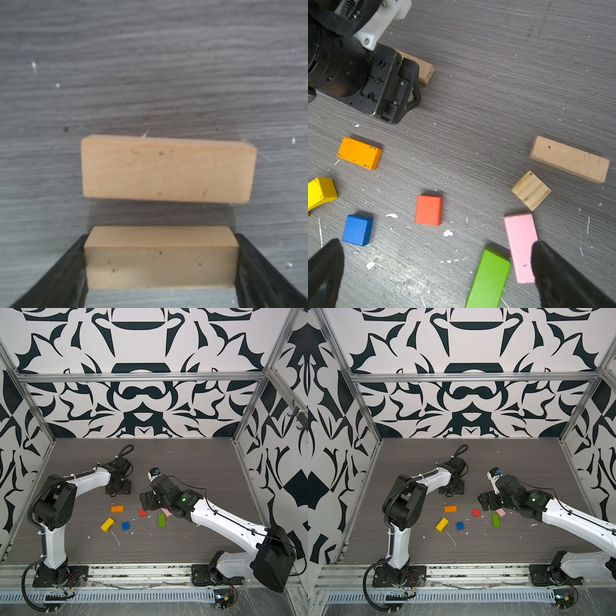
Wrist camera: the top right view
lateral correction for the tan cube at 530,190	right
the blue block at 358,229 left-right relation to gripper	left
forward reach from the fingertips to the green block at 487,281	2.4 inches
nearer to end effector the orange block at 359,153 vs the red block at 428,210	the red block
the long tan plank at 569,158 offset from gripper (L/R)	5.8 inches to the right
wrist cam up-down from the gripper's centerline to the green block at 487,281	5.3 inches down
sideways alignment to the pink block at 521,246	3.5 inches to the right
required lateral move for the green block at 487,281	right
